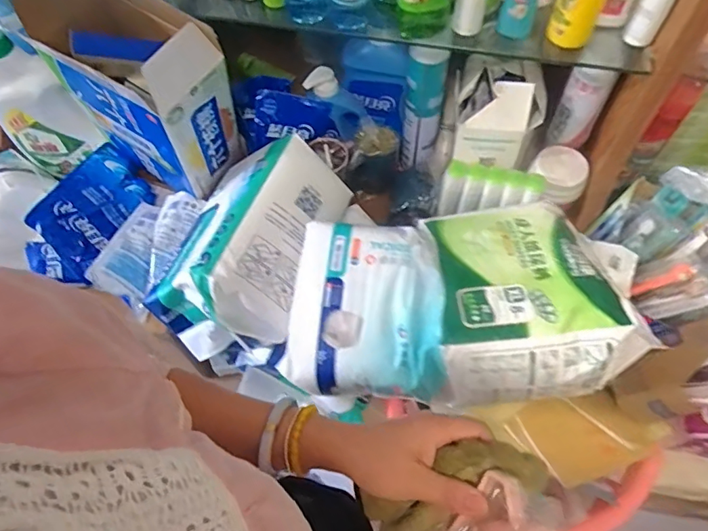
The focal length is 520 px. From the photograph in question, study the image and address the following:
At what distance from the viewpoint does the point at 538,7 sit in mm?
735

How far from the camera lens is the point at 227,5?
80.3cm

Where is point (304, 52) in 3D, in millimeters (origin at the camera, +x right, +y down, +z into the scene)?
(-118, -509, 1236)

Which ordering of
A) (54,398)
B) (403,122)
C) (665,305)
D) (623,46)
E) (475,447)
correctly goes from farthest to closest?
(403,122)
(665,305)
(623,46)
(475,447)
(54,398)

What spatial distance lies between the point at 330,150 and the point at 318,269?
12.71 inches

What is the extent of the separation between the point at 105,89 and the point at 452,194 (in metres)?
0.560

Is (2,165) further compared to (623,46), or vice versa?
(2,165)

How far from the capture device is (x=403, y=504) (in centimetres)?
41.4

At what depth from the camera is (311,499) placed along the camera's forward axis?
56.6cm

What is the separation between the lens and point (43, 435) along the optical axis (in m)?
0.192

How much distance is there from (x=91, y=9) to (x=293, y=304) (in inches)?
20.87

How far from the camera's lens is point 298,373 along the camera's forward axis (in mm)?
712

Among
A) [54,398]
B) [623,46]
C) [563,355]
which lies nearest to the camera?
[54,398]

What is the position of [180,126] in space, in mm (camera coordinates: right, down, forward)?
(-266, -213, 795)

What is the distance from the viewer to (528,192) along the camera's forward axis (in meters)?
0.849

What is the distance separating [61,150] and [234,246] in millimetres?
527

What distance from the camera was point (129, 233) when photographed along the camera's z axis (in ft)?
3.076

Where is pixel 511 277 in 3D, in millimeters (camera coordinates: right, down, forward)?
(213, 16, 704)

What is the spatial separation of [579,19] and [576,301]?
36.9cm

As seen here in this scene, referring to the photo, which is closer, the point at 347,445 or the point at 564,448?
the point at 347,445

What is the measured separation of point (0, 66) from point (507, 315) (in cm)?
91.7

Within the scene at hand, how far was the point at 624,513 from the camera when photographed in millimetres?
810

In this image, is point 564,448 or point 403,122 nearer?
point 564,448
